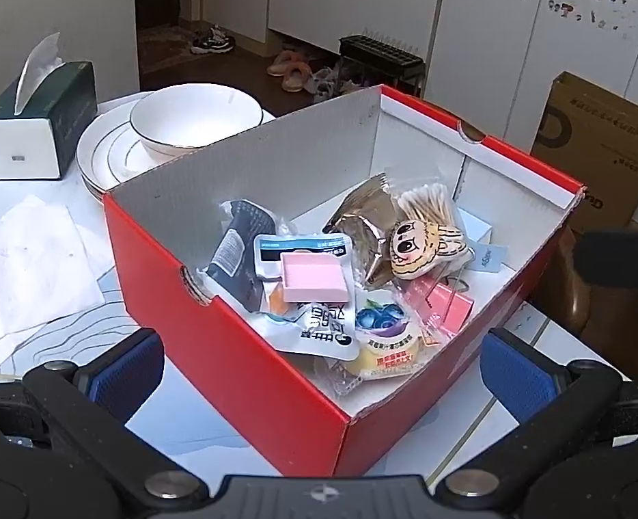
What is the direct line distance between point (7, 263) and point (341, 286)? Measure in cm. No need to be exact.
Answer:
I'd say 29 cm.
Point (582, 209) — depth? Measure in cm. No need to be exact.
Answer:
Around 166 cm.
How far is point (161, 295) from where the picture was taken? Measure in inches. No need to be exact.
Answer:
Somewhere near 11 in.
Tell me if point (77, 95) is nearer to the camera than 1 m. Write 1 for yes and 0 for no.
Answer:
1
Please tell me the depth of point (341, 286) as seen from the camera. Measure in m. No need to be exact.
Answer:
It's about 0.32 m away.
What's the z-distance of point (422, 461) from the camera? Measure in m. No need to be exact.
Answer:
Somewhere near 0.30 m.
